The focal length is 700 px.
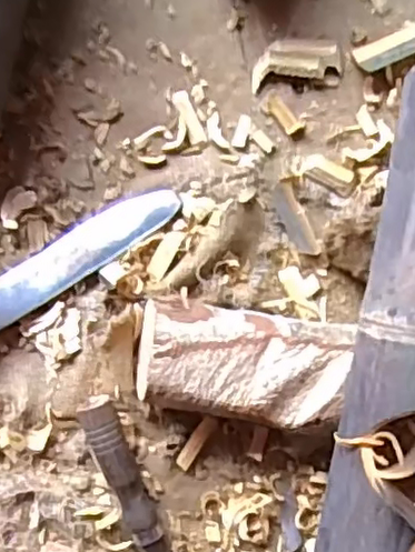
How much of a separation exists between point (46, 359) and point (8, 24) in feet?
0.72

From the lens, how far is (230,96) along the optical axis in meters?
0.51

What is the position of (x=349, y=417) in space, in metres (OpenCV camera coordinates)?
(0.087, 0.087, 0.425)

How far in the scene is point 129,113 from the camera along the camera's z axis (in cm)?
50.6

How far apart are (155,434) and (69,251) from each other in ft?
0.47

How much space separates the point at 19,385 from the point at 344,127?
0.986 ft

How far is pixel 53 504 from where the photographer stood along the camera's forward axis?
474mm

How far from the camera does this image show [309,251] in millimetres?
513

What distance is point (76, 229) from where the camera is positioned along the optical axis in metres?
0.50

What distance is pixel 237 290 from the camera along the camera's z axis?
50.3 cm

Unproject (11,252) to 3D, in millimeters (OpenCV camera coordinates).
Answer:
(-139, -16, 490)

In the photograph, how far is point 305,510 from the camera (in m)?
0.50

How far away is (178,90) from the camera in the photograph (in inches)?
20.21

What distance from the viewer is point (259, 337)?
0.45 metres

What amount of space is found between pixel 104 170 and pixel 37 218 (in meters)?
0.06

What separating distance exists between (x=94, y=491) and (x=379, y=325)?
0.764ft

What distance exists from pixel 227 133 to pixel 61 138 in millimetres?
118

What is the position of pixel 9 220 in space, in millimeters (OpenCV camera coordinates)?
(-138, -38, 486)
